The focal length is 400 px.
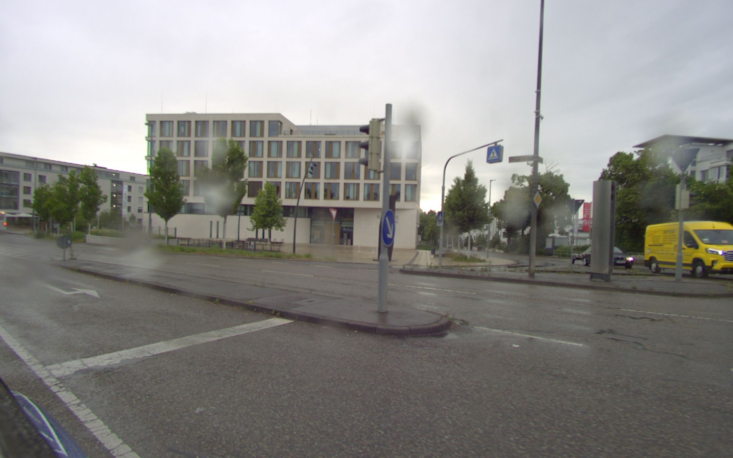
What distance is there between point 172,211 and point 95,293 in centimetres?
2462

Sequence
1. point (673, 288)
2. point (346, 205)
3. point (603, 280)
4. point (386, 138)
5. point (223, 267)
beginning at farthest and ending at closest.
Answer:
point (346, 205)
point (223, 267)
point (603, 280)
point (673, 288)
point (386, 138)

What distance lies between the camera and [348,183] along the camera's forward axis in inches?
2538

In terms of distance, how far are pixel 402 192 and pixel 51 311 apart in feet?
186

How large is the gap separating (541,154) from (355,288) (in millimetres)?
8171

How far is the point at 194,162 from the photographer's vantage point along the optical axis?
2669 inches

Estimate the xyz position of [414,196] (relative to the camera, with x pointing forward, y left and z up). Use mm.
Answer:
(63118, -7596, 4971)

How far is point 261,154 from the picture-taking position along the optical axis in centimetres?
6620

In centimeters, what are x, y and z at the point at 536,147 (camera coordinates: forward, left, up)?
(1303, -553, 258)

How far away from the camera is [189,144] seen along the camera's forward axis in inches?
2672

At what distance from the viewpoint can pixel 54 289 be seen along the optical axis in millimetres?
9996

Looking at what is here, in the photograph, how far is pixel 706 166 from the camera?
52.4 meters

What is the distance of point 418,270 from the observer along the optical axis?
48.3 feet

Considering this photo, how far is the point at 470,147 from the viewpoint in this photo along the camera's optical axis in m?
22.0

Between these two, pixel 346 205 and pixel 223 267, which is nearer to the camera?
pixel 223 267

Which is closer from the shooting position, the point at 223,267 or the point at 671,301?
the point at 671,301

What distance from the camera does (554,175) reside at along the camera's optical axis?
64887mm

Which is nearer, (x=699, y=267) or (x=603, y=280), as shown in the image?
(x=603, y=280)

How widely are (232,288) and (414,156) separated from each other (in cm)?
5580

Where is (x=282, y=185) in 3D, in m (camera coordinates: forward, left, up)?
(65.21, 13.77, 6.88)

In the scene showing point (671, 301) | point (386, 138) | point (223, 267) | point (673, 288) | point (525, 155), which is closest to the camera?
point (386, 138)

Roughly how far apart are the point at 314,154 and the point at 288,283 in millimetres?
55670

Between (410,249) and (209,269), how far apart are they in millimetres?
48433
